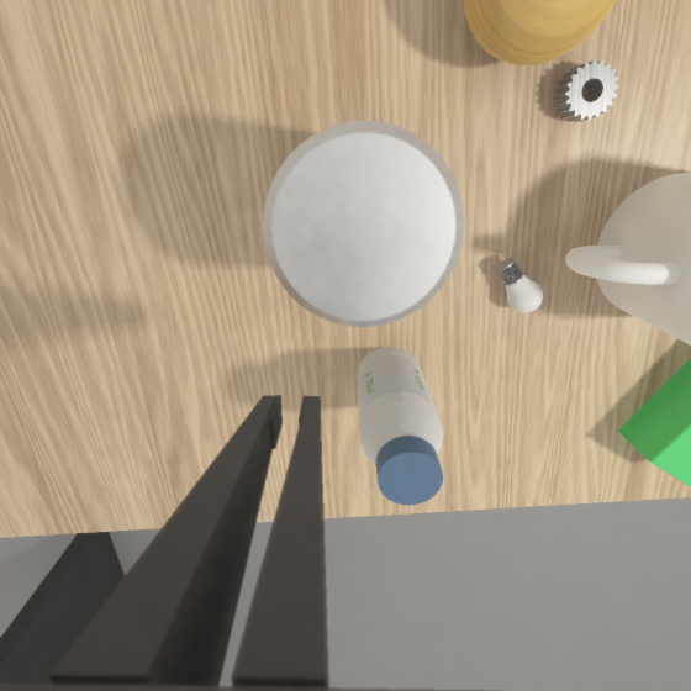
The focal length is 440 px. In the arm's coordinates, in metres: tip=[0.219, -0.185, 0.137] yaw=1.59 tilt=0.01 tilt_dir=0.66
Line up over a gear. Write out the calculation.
Gear: pixel (595, 86)
Where the gripper would land: (314, 313)
Offset right in the image ≈ 0.151 m
Offset up in the image ≈ 0.126 m
Image right, in the arm's axes = (cos(yaw), sin(yaw)) = (cos(1.59), sin(1.59)) = (-0.019, 1.000)
Image up, in the arm's axes = (-sin(yaw), cos(yaw)) = (-1.000, -0.019)
Move = offset right × image right + offset up × image up = 0.151 × (-0.019, 1.000) + 0.126 × (-1.000, -0.019) = (-0.129, 0.149) m
Goal = tip + move = (0.219, -0.185) + (-0.129, 0.149) = (0.090, -0.036) m
Distance to move = √((-0.129)² + 0.149²) = 0.197 m
Lined up before the move (within 0.02 m)? 0.197 ≥ 0.02, so no
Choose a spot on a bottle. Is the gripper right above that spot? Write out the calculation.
Bottle: pixel (399, 426)
Where the gripper would land: (314, 313)
Offset right in the image ≈ 0.046 m
Offset up in the image ≈ -0.029 m
Image right, in the arm's axes = (cos(yaw), sin(yaw)) = (cos(1.59), sin(1.59)) = (-0.019, 1.000)
Image up, in the arm's axes = (-sin(yaw), cos(yaw)) = (-1.000, -0.019)
Move = offset right × image right + offset up × image up = 0.046 × (-0.019, 1.000) + (-0.029) × (-1.000, -0.019) = (0.028, 0.047) m
Goal = tip + move = (0.219, -0.185) + (0.028, 0.047) = (0.247, -0.138) m
Distance to move = √(0.028² + 0.047²) = 0.055 m
Lined up (within 0.02 m)? 0.055 ≥ 0.02, so no
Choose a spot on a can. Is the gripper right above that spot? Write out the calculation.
Can: pixel (363, 223)
Where the gripper would land: (314, 313)
Offset right in the image ≈ 0.026 m
Offset up in the image ≈ 0.069 m
Image right, in the arm's axes = (cos(yaw), sin(yaw)) = (cos(1.59), sin(1.59)) = (-0.019, 1.000)
Image up, in the arm's axes = (-sin(yaw), cos(yaw)) = (-1.000, -0.019)
Move = offset right × image right + offset up × image up = 0.026 × (-0.019, 1.000) + 0.069 × (-1.000, -0.019) = (-0.069, 0.025) m
Goal = tip + move = (0.219, -0.185) + (-0.069, 0.025) = (0.150, -0.160) m
Distance to move = √((-0.069)² + 0.025²) = 0.073 m
Lined up (within 0.02 m)? 0.073 ≥ 0.02, so no
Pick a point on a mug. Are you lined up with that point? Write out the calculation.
Mug: pixel (647, 238)
Where the gripper would land: (314, 313)
Offset right in the image ≈ 0.175 m
Offset up in the image ≈ 0.053 m
Image right, in the arm's axes = (cos(yaw), sin(yaw)) = (cos(1.59), sin(1.59)) = (-0.019, 1.000)
Image up, in the arm's axes = (-sin(yaw), cos(yaw)) = (-1.000, -0.019)
Move = offset right × image right + offset up × image up = 0.175 × (-0.019, 1.000) + 0.053 × (-1.000, -0.019) = (-0.056, 0.174) m
Goal = tip + move = (0.219, -0.185) + (-0.056, 0.174) = (0.163, -0.011) m
Distance to move = √((-0.056)² + 0.174²) = 0.183 m
Lined up (within 0.02 m)? 0.183 ≥ 0.02, so no
